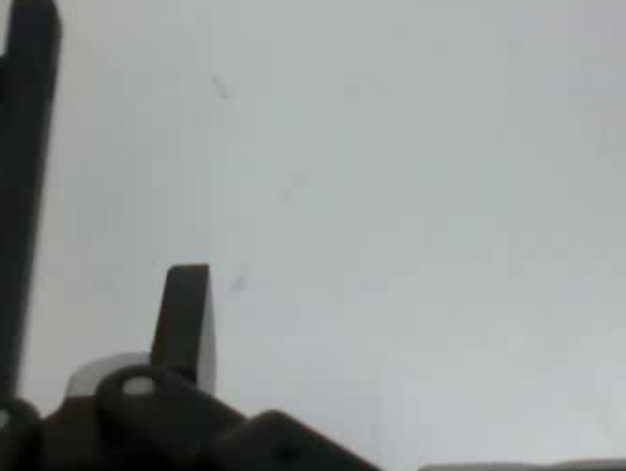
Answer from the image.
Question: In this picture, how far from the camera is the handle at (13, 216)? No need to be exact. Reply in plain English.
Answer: The handle at (13, 216) sits about 0.31 m away.

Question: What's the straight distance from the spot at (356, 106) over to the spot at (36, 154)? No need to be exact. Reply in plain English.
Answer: It's about 0.12 m.

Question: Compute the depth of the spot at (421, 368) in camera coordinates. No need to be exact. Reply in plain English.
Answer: Close to 0.37 m.

